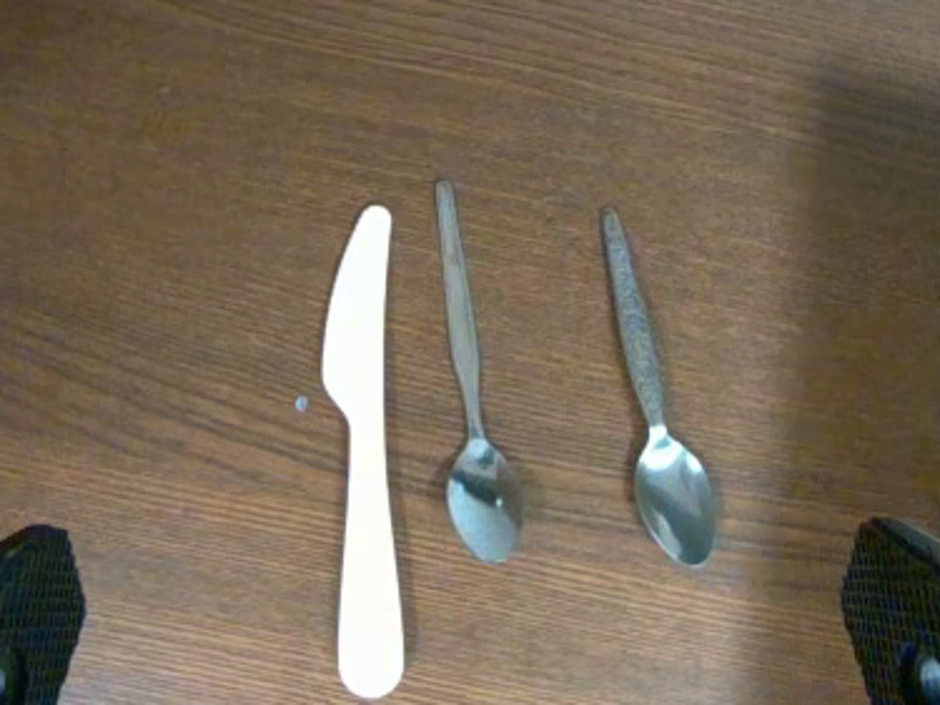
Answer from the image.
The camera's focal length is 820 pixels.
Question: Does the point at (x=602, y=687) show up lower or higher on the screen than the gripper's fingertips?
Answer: lower

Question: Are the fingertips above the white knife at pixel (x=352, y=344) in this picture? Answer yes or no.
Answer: no

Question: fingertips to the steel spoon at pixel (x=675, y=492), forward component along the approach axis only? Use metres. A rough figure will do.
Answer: approximately 0.16 metres

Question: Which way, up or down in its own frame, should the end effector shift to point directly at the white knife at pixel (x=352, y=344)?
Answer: down

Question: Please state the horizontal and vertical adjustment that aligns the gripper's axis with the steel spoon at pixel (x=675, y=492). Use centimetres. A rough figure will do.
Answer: right 8 centimetres, then down 13 centimetres

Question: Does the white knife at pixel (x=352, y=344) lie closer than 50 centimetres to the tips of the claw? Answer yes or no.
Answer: yes

